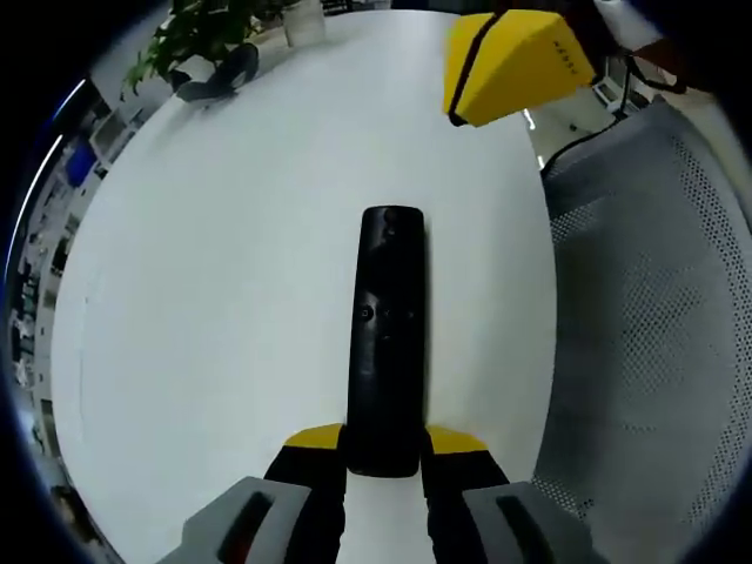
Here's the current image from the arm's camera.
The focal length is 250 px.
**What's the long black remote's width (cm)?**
About 3.6 centimeters across.

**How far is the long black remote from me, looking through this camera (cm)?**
About 11.8 centimeters.

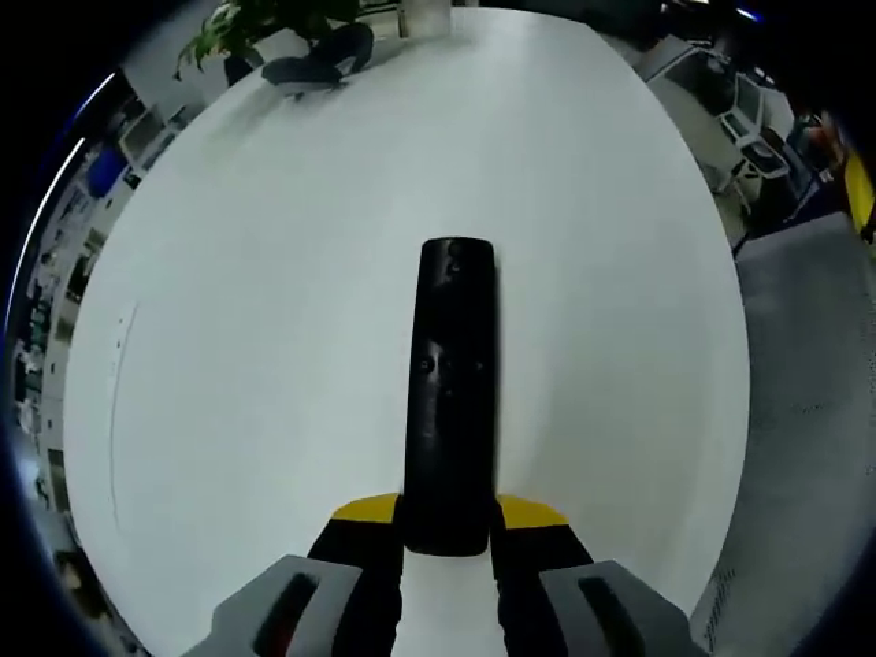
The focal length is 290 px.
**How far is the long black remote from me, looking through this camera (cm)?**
About 10.6 centimeters.

